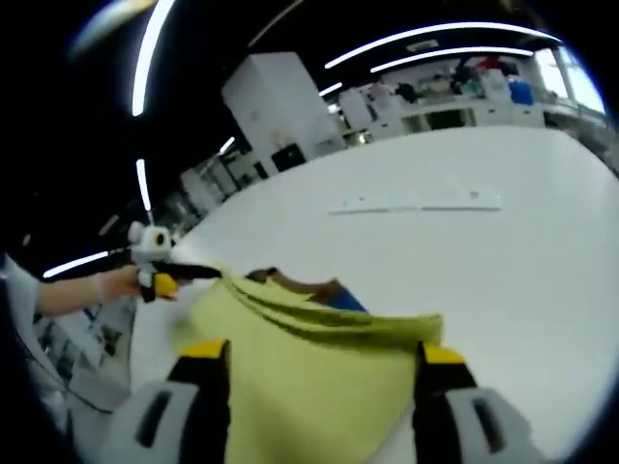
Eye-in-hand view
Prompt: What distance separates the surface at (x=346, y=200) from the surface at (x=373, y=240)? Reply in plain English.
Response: Roughly 0.163 m.

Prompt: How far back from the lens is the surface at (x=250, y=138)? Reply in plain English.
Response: Looks like 2.717 m.

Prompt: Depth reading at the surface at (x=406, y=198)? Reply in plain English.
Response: The camera is 0.297 m from the surface at (x=406, y=198).

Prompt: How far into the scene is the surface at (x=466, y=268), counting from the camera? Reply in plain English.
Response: The camera is 0.153 m from the surface at (x=466, y=268).

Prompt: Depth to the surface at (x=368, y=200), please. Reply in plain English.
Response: About 0.350 m from the camera.

